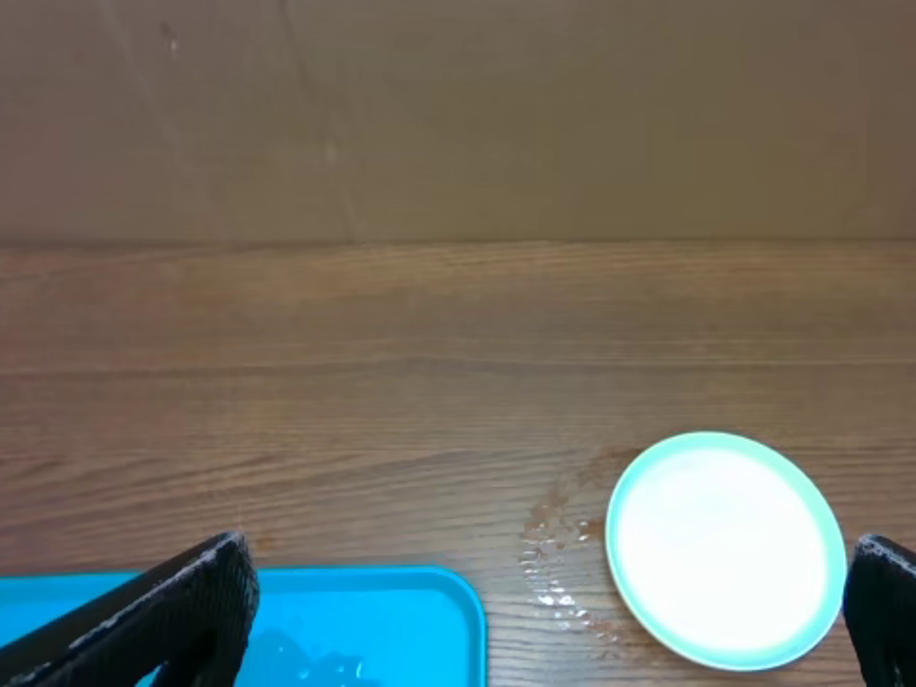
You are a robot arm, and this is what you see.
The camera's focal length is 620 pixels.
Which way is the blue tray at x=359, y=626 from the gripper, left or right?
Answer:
Left
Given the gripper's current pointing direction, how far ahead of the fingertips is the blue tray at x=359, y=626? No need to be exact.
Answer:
0.26 m
